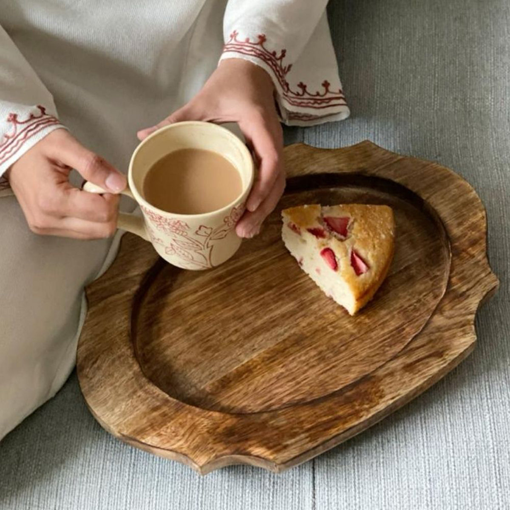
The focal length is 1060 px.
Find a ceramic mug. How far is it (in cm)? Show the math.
Location: (187, 228)
Edges: (185, 267), (187, 122)
Size in the image = √((187 - 185)² + (267 - 122)²) = 145 px
Actual size ≈ 10.0 cm
Depth = focal length · actual size / size in the image = 1060 · 10.0 / 145 = 73.1 cm
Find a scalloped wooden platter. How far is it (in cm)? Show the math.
Location: (285, 328)
Edges: (92, 413), (484, 236)
Size in the image = √((484 - 92)² + (413 - 236)²) = 430 px
Actual size ≈ 32.2 cm
Depth = focal length · actual size / size in the image = 1060 · 32.2 / 430 = 79.4 cm
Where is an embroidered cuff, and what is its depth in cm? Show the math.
Location: (290, 84)
Edges: (230, 37), (339, 120)
Size in the image = √((339 - 230)² + (120 - 37)²) = 137 px
Actual size ≈ 11.8 cm
Depth = focal length · actual size / size in the image = 1060 · 11.8 / 137 = 91.3 cm
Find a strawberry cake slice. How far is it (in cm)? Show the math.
Location: (341, 247)
Edges: (284, 210), (384, 276)
Size in the image = √((384 - 284)² + (276 - 210)²) = 120 px
Actual size ≈ 9.2 cm
Depth = focal length · actual size / size in the image = 1060 · 9.2 / 120 = 81.3 cm
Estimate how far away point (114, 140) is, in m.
0.851
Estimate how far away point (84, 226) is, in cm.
74.4
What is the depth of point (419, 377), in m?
0.751
